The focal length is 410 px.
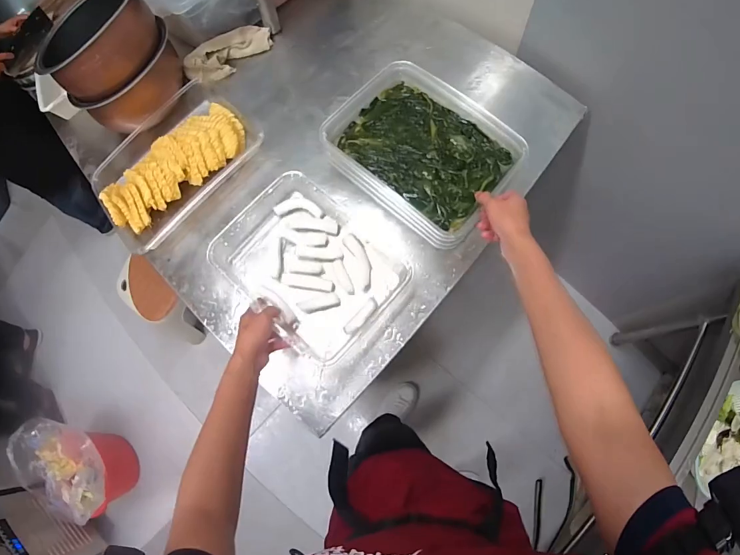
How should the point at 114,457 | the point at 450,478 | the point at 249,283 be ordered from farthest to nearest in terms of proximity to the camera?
the point at 114,457 > the point at 249,283 > the point at 450,478

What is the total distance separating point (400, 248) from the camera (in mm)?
637

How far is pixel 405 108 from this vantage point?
612mm

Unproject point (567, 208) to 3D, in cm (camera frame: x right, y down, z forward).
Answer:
(59.0, -20.2, 110.4)

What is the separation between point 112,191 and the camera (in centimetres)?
63.1

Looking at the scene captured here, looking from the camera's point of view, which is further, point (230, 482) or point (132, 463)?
point (132, 463)

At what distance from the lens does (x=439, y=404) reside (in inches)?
51.53

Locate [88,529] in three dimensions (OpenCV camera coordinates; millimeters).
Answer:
(-1056, 965, 1039)

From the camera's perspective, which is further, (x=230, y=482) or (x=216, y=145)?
(x=216, y=145)

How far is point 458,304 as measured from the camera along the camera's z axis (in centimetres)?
125.6

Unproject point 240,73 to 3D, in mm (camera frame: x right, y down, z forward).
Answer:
(-269, -426, 746)

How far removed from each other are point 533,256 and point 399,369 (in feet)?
3.365

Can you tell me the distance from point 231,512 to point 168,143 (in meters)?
0.602

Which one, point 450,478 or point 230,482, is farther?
point 450,478

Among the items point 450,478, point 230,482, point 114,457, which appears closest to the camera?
point 230,482

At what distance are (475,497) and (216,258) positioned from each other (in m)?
0.499

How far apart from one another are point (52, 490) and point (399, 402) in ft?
4.127

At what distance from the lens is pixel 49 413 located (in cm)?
120.9

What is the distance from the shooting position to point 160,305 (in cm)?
115.9

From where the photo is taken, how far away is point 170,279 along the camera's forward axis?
65.1cm

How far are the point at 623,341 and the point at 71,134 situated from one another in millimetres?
1841

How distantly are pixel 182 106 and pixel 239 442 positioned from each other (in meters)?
0.669

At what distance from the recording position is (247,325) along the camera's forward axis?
519 millimetres
